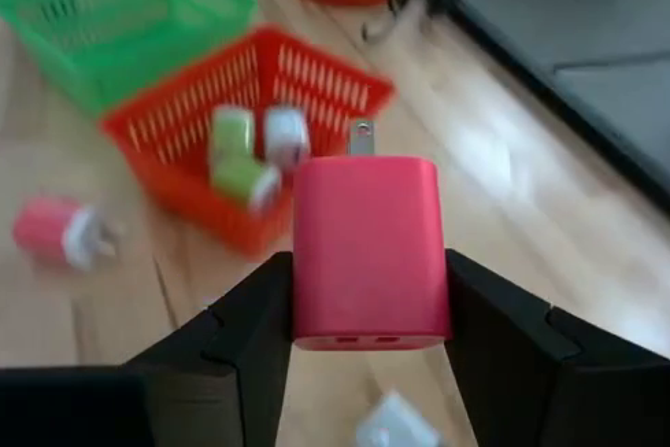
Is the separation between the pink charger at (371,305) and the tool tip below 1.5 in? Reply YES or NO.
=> YES
